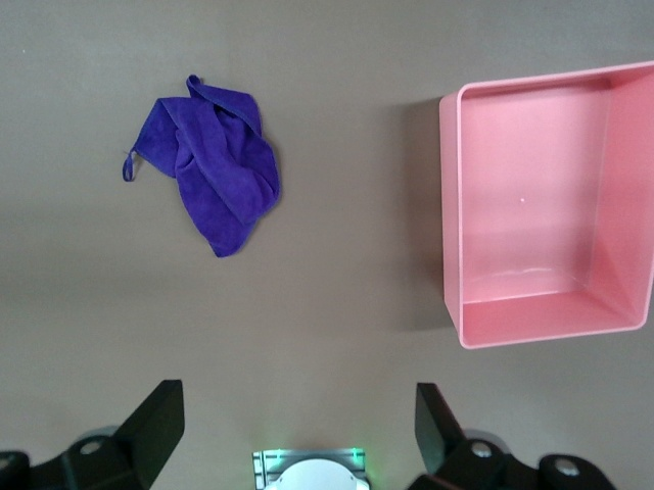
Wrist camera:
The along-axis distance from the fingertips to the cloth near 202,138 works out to 34.6 cm.
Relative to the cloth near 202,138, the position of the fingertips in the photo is lower.
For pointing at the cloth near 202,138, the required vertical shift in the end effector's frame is up.
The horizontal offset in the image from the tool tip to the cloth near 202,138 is 14.3 cm to the left.
